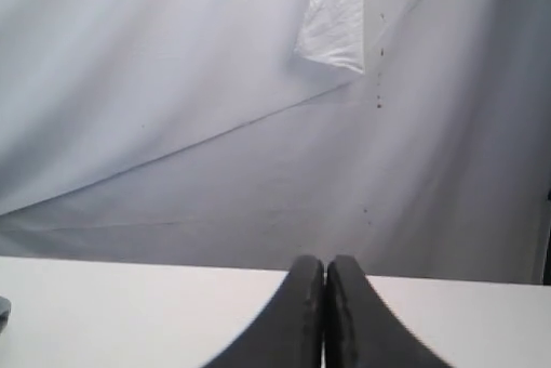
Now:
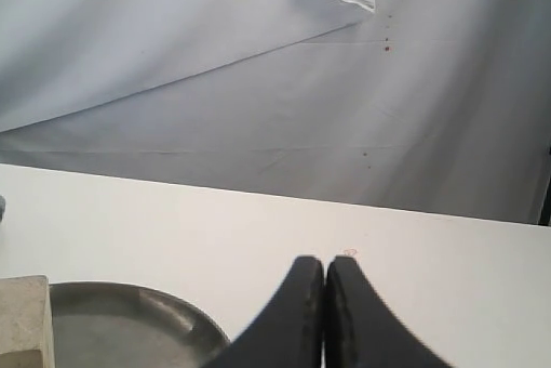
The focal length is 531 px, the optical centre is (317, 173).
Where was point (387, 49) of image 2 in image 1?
[379, 106]
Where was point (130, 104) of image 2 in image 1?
[131, 177]
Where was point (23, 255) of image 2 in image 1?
[29, 359]
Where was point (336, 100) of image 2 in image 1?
[333, 159]
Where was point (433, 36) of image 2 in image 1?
[423, 92]
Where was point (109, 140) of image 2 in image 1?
[112, 213]
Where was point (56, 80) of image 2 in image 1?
[59, 159]
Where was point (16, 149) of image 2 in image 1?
[21, 229]
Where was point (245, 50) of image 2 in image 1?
[242, 117]
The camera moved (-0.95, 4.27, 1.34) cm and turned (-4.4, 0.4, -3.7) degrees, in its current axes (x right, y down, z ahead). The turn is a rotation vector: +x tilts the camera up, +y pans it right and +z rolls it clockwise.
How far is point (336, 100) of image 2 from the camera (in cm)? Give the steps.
Same point in image 1: (333, 159)
Lens distortion: small
Corrected for the turn = (333, 159) rotated by (4.4, -0.4, 3.7) degrees = (332, 119)
Disparity in y = 119 − 100 = 19 px
Pixels from centre = 119 − 173 = -54 px
Depth = (focal length × move down − pixels from centre × move ahead) / disparity = (531 × 4.27 − (-54) × 1.34) / 19 = (2267.37 − (-72.36)) / 19 = 2339.73 / 19 = 123.1 cm
